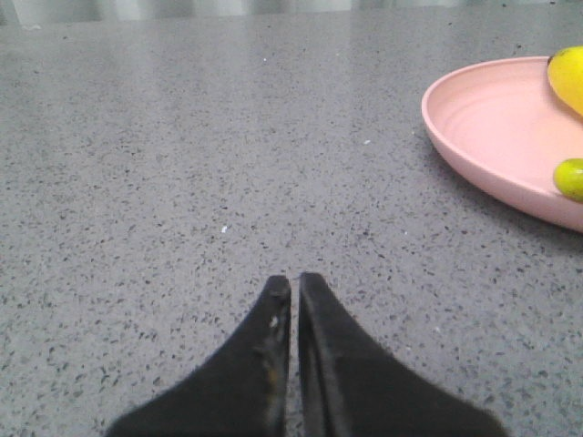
- Which side, right or left, should the arm veer to avoid clipping the plate at (483,137)?
- left
- Hit the banana at (569,76) from its left side, as seen in the image: would it move toward the picture's middle?
- no
- Which border of the image, right or left, is farther from the banana at (569,76)?
- left
